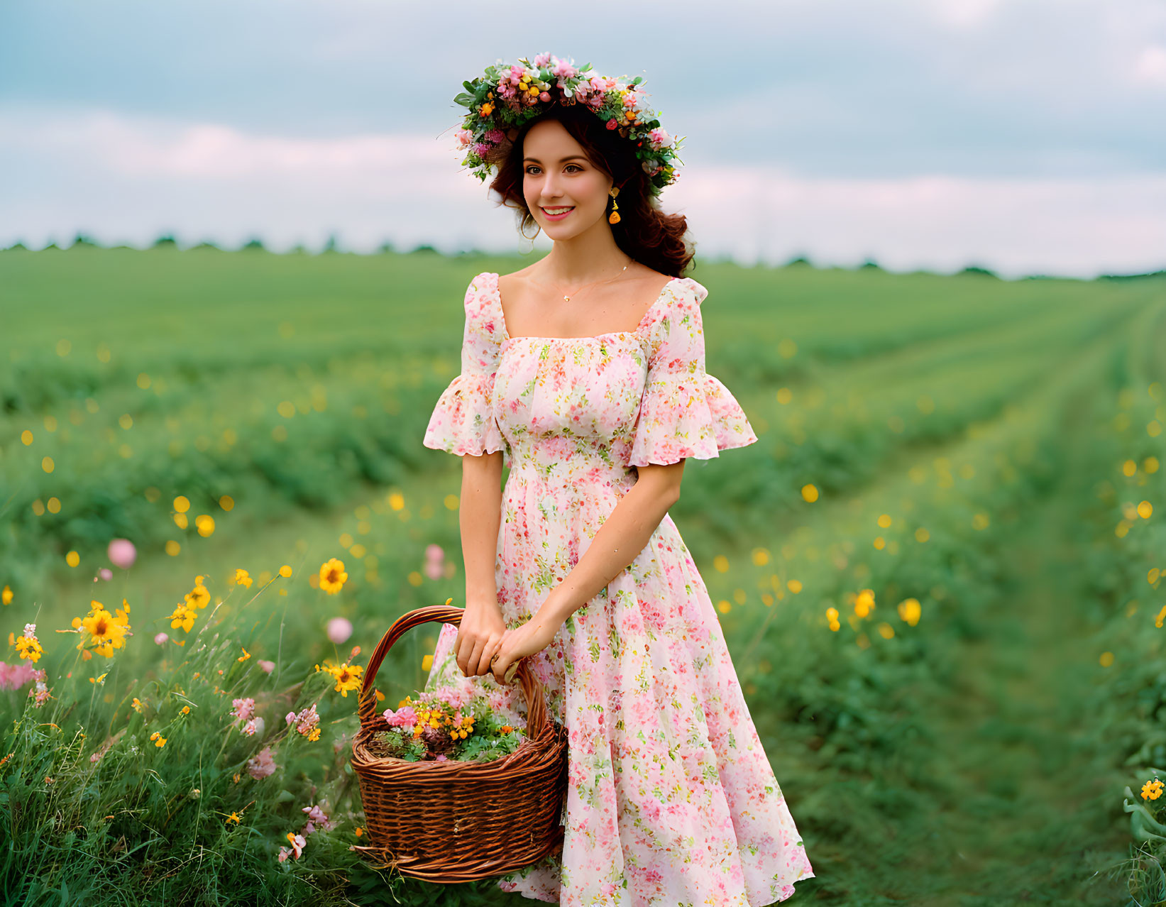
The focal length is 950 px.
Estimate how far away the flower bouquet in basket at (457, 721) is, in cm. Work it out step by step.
Edge pixels: (375, 733), (525, 735)
Real size: about 36.8 cm
Size in the image = sqrt((525 - 375)^2 + (735 - 733)^2) = 150 px
Distance = focal length * real size / size in the image = 950 * 36.8 / 150 = 233.1 cm
